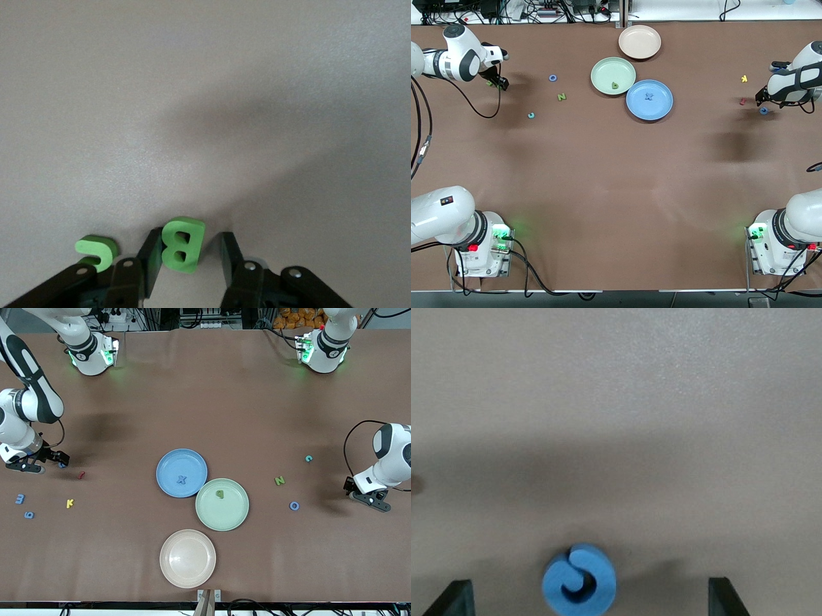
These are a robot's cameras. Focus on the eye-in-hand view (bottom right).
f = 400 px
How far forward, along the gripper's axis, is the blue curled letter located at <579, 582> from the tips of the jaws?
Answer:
9 mm
